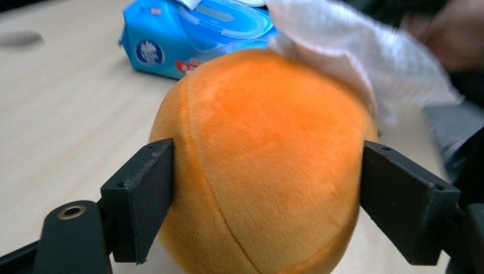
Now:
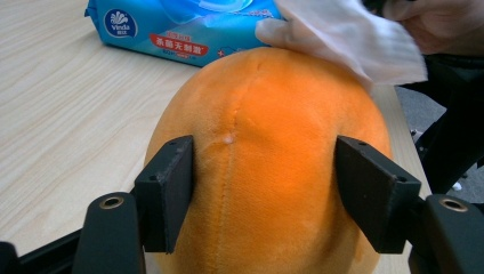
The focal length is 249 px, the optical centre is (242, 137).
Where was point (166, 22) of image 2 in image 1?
[190, 50]
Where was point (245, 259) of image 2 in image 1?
out of view
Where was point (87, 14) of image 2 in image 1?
[120, 42]
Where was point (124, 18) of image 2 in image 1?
[153, 47]
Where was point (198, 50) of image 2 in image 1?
hidden
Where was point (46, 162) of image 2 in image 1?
[81, 185]
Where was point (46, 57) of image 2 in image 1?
[84, 84]
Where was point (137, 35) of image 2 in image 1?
[164, 62]
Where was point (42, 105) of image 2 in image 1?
[79, 130]
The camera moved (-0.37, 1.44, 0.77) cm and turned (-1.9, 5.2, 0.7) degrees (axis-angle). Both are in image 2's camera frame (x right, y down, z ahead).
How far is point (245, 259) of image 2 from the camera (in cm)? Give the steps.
Match in image 1: out of view, so can't triangulate
Depth ≈ 7.2 cm
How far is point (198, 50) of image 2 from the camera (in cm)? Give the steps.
Match in image 1: hidden, so can't triangulate
Depth ≈ 25.6 cm
